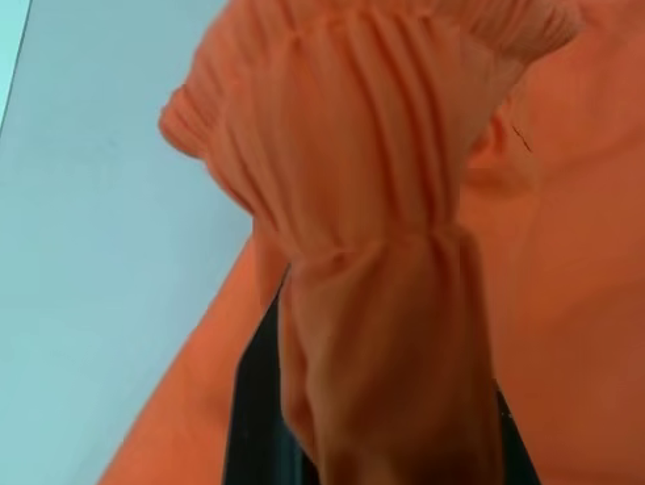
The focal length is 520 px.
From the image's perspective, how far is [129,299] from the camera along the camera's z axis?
0.858ft

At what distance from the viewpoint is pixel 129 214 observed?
11.17 inches

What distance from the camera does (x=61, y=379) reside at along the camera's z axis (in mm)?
250

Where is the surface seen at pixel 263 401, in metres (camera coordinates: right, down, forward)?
(-0.008, 0.020, 0.067)

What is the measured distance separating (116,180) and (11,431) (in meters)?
0.143

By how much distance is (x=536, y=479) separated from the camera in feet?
0.225

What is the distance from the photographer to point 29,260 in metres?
0.285

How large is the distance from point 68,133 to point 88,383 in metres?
0.167

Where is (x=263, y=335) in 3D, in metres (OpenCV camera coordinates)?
(-0.008, 0.013, 0.071)

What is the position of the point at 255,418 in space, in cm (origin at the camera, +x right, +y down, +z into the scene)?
(-0.8, 2.2, 6.5)

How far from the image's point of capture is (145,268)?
267mm

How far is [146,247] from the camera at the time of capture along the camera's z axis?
0.892ft

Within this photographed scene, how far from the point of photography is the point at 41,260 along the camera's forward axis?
11.16 inches

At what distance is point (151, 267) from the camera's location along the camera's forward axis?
10.47 inches
